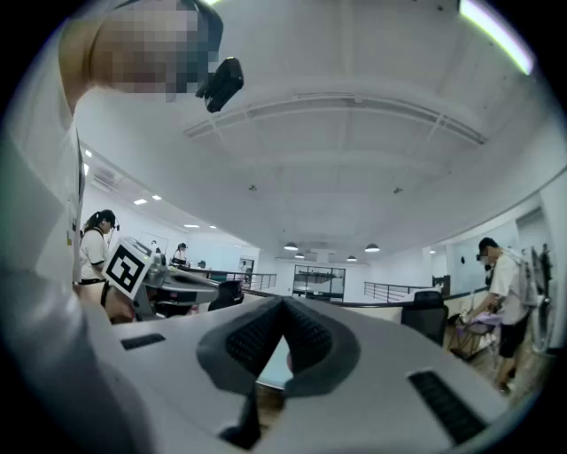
depth at the surface at 295,125 (m) = 1.99
the surface at 290,215 depth (m) = 5.19
the surface at 309,286 camera depth (m) = 7.64
estimated depth of the surface at 285,178 (m) = 3.36
the surface at 341,257 camera depth (m) = 7.47
